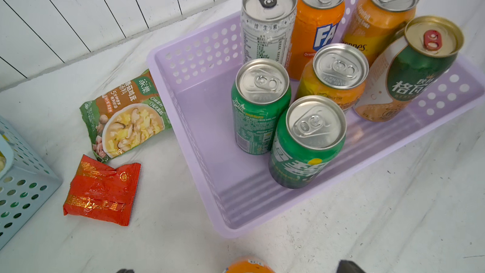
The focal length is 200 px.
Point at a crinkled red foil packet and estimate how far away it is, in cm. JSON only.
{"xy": [103, 187], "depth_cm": 28.3}
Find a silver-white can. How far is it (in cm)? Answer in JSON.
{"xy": [269, 1], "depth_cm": 20.1}
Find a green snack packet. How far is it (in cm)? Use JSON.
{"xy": [125, 116], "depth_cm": 32.7}
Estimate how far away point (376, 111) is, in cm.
28.0
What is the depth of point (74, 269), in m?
0.270
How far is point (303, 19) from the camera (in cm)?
24.7
